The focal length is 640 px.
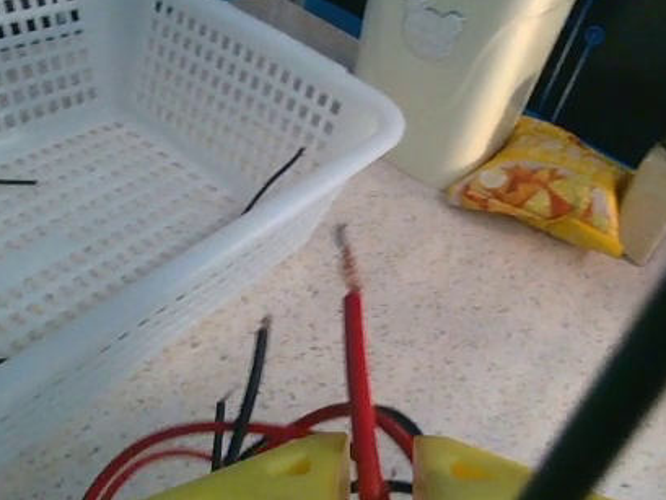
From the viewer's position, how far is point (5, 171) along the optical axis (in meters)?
0.413

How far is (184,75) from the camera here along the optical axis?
44.4 cm

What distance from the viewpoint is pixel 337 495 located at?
0.244 ft

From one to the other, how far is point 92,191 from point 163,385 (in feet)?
0.500

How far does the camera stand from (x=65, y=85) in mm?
450

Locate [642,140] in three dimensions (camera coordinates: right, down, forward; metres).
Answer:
(0.296, -0.104, 0.585)

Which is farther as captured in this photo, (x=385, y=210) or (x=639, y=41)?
(x=639, y=41)

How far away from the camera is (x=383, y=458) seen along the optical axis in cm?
32.1

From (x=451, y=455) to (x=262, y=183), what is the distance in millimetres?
365

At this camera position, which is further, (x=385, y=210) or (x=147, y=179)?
(x=385, y=210)

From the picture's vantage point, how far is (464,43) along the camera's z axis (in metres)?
0.420

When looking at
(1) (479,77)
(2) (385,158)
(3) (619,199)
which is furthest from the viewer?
(2) (385,158)

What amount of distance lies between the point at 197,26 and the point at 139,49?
58 millimetres

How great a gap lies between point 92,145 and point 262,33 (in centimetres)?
14.6

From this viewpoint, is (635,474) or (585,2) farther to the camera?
(585,2)

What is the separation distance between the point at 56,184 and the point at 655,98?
1.654ft

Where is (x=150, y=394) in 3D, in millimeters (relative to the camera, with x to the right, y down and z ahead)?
(-91, 72, 324)

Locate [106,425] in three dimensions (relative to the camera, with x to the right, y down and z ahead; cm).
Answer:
(-10.7, 8.3, 30.8)

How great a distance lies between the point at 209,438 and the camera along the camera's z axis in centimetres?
31.2

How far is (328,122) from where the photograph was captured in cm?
39.0

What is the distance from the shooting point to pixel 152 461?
0.980ft

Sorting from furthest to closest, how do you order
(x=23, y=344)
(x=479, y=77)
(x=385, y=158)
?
(x=385, y=158) → (x=479, y=77) → (x=23, y=344)

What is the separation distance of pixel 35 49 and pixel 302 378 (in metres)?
0.280
